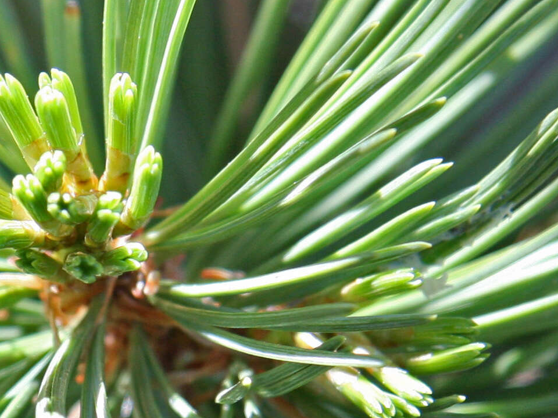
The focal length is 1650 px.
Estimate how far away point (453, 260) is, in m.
0.111
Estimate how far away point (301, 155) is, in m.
0.105
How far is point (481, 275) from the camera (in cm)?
11.4
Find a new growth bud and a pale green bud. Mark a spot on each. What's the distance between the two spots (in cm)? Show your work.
New growth bud: at (65, 184), depth ≈ 10.8 cm
Pale green bud: at (120, 130), depth ≈ 10.6 cm
Gap in the image plane ≈ 0.5 cm
Depth gap = 10.8 − 10.6 = 0.2 cm
Total distance = √(gap in the image plane² + depth gap²) = √(0.5² + 0.2²) = 0.5 cm
